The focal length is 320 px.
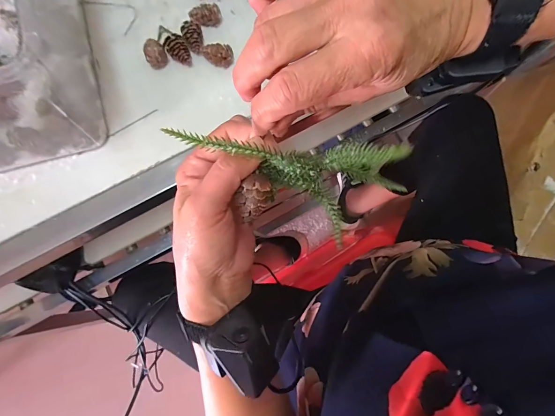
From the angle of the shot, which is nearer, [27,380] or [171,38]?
[171,38]

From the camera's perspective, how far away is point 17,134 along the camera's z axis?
11.22 inches

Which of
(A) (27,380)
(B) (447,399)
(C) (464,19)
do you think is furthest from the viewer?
(A) (27,380)

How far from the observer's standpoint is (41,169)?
326 millimetres

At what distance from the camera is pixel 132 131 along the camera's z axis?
342mm

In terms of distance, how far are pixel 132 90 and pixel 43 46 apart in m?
0.084

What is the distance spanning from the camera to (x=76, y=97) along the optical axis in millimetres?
321

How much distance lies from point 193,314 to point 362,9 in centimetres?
21.1

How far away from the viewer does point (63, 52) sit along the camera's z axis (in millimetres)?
320

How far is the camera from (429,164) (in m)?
0.558

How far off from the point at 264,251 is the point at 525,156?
625mm

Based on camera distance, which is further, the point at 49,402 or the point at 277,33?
the point at 49,402

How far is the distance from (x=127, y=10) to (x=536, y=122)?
0.821 meters

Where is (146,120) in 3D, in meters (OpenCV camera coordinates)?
(-0.143, -0.096, 0.346)

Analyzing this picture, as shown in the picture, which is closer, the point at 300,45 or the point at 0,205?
the point at 300,45

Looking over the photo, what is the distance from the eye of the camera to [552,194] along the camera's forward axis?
1134 millimetres

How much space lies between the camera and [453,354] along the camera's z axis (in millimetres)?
212

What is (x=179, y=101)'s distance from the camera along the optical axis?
353 mm

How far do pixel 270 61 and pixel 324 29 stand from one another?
28 mm

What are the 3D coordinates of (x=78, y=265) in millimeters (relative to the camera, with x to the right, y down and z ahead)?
(-302, 88, 484)

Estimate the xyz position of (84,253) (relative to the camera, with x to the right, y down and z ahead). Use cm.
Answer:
(-30.3, 7.2, 49.9)

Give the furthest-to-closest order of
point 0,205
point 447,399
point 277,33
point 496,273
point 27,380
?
point 27,380 > point 0,205 > point 496,273 > point 447,399 > point 277,33

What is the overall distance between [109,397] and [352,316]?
3.750 feet
